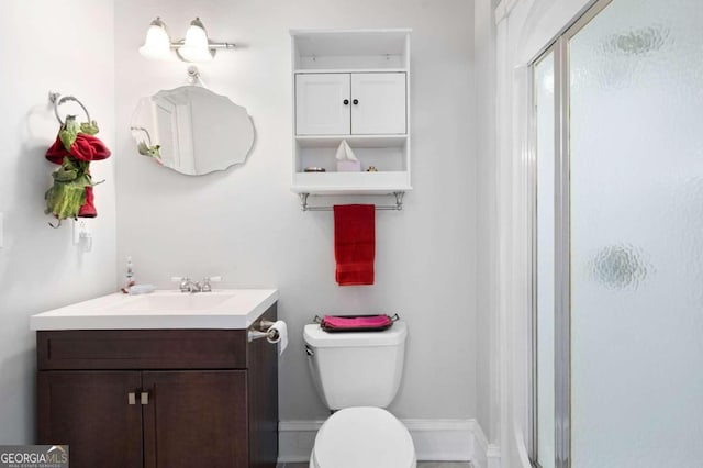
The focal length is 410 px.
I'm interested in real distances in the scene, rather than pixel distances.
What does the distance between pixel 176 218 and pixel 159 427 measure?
1.00 metres

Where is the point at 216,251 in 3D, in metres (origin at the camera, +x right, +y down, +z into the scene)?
(-0.66, 0.08, 2.02)

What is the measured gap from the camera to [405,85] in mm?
1814

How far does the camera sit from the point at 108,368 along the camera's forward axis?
1.37 m

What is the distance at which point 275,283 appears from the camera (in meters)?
2.02

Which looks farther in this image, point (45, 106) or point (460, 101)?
point (460, 101)

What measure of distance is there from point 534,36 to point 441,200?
0.80m

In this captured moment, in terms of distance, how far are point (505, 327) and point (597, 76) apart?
97cm

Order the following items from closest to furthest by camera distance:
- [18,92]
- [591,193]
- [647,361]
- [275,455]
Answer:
[647,361], [591,193], [18,92], [275,455]

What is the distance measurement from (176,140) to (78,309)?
0.89 metres

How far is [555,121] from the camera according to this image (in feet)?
4.61

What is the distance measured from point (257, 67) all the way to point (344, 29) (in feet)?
1.51

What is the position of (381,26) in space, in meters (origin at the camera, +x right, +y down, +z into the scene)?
(0.15, -1.01, 2.01)

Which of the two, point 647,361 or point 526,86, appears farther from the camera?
point 526,86

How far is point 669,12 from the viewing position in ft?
2.97

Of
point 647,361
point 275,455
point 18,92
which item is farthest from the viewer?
point 275,455

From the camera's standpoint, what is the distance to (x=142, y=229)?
2.02m

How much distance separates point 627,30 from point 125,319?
1685 mm

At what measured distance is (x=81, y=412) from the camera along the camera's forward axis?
1.37 m

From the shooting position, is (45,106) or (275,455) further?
(275,455)

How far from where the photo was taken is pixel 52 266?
158 centimetres

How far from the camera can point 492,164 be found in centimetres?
179

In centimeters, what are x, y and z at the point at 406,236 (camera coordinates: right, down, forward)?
(27, 1, 203)
